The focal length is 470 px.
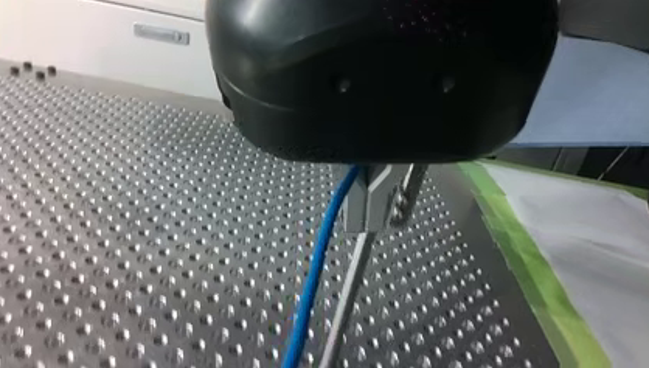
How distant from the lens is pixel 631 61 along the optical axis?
97.5cm

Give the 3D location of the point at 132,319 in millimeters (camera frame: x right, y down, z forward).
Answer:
(-107, 75, 263)

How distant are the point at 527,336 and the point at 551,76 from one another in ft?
2.334

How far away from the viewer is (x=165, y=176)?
1.394ft

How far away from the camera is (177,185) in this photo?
1.358 feet

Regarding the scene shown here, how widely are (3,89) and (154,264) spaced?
1.198 ft

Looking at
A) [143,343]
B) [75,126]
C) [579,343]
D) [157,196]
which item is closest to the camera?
[143,343]

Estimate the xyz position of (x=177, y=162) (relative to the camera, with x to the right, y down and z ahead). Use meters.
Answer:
(-0.140, -0.021, 0.454)

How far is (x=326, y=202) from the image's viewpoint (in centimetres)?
44.3

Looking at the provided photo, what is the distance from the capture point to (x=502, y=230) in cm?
46.5

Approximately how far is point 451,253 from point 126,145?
324 mm

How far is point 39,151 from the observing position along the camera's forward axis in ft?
1.381

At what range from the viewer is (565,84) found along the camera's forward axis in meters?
0.860

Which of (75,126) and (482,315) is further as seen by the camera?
(75,126)

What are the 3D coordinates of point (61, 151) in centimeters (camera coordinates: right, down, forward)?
(-23.4, -2.9, 42.6)

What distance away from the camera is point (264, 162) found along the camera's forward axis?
501mm

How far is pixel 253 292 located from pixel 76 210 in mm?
151

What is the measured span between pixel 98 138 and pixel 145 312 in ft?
0.854

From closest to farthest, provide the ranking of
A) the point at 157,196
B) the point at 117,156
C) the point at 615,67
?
the point at 157,196 → the point at 117,156 → the point at 615,67

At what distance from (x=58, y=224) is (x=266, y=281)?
150mm

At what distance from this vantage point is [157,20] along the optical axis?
103.3cm

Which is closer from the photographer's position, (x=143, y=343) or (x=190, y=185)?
(x=143, y=343)
